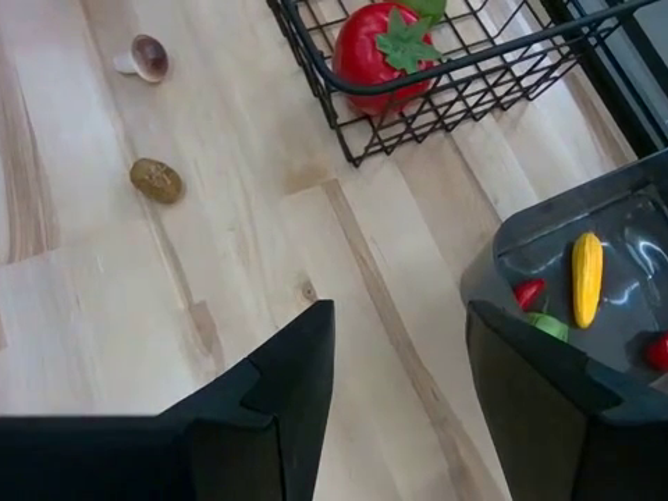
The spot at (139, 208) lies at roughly 30.2 centimeters from the camera.
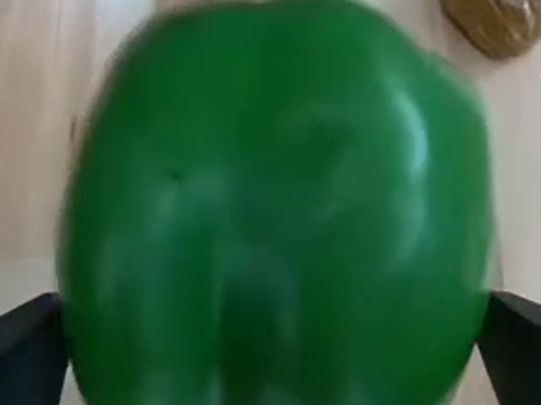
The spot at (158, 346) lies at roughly 8.4 centimeters from the camera.
